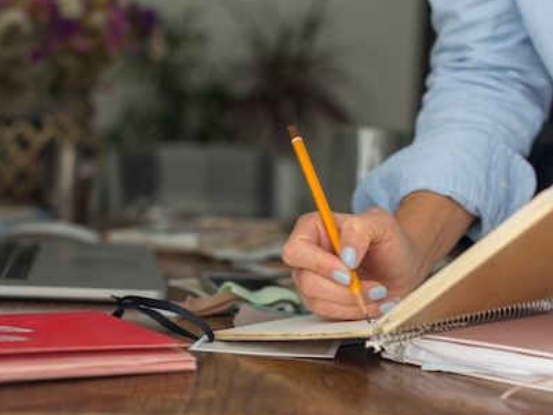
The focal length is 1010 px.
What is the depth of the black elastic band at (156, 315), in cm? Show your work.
Opposite edges: (114, 300), (212, 331)
Actual size ≈ 8.0 cm
Size in pixels = √((212 − 114)² + (331 − 300)²) = 103 px
Depth = focal length × actual size / size in pixels = 1010 × 8.0 / 103 = 78.4 cm
